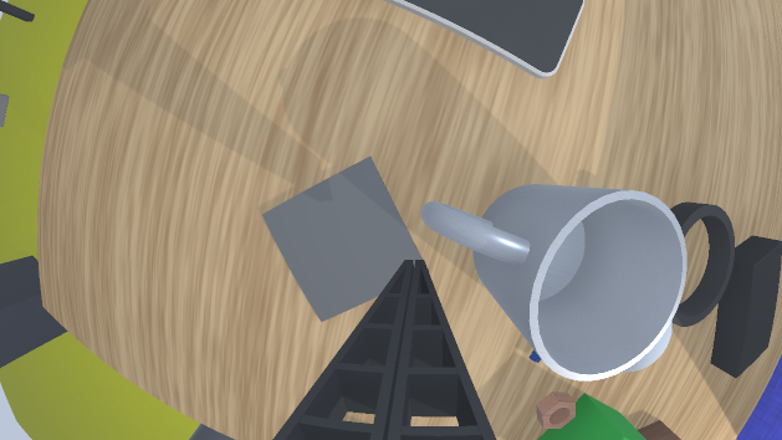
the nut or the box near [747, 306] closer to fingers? the nut
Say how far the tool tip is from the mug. 0.104 m
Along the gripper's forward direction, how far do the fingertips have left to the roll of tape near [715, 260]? 0.056 m
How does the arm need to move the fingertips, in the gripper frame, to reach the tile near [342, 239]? 0.042 m to the left, 0.003 m up, 0.035 m forward
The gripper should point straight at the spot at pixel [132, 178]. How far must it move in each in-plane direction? 0.199 m to the left, 0.041 m up
